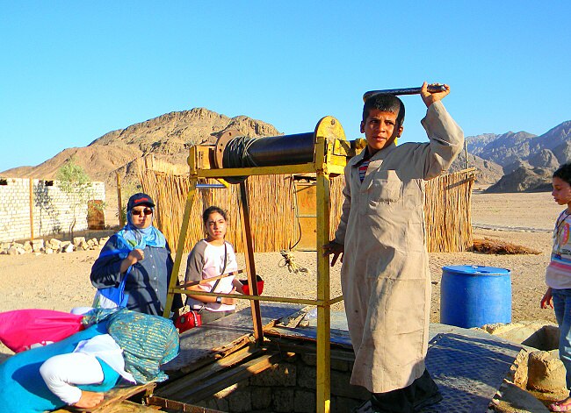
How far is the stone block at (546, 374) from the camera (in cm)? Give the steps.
Edges: (546, 351), (546, 392)
Real size: about 30.7 cm
Apparent size = 392 - 351 = 41 px
Focal length: about 510 px
Distance = focal length * real size / apparent size = 510 * 30.7 / 41 = 381.9 cm
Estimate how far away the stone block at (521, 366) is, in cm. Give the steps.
Edges: (522, 348), (520, 387)
Real size: about 28.2 cm
Apparent size = sqrt((522 - 520)^2 + (387 - 348)^2) = 39 px
Distance = focal length * real size / apparent size = 510 * 28.2 / 39 = 368.8 cm
